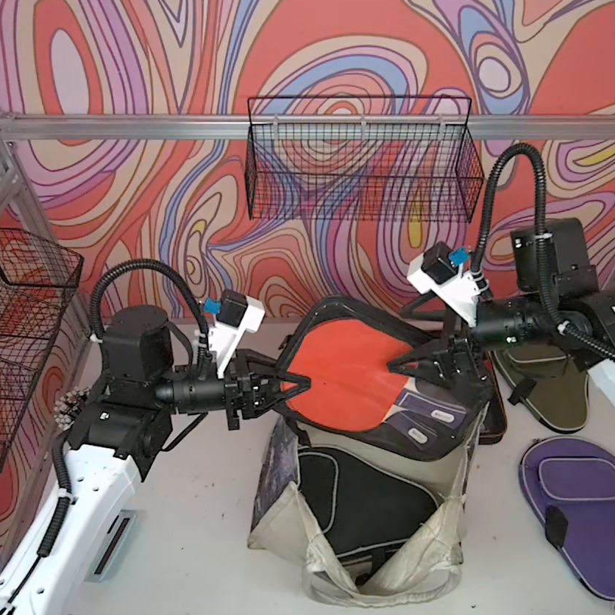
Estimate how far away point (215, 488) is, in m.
0.97
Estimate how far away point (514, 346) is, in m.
0.59
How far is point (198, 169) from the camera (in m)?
0.99
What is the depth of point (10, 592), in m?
0.42
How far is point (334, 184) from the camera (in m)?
1.02
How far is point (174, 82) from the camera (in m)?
0.88
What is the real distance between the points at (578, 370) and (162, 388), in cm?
42.6
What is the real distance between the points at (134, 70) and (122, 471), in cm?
68.3
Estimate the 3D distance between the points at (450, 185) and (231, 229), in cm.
43.6
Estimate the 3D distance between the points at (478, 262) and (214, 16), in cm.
58.9
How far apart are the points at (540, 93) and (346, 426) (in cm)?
65.7
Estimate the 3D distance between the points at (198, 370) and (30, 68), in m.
0.62
